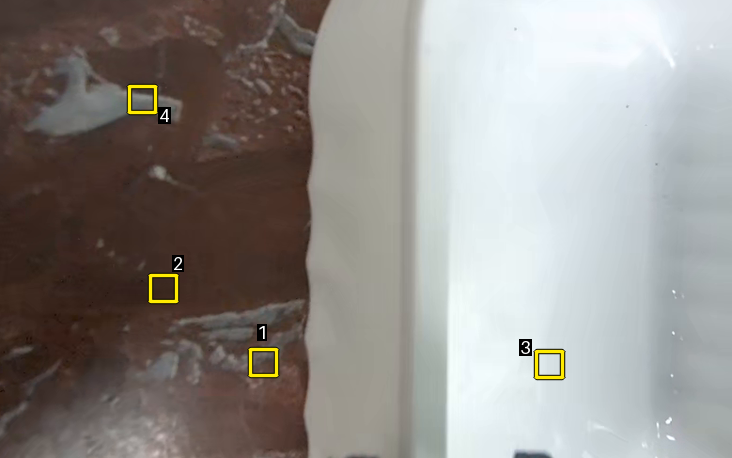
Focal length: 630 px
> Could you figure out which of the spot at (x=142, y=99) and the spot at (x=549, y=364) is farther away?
The spot at (x=549, y=364)
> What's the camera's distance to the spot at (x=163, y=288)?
137mm
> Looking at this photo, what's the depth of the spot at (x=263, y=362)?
150mm
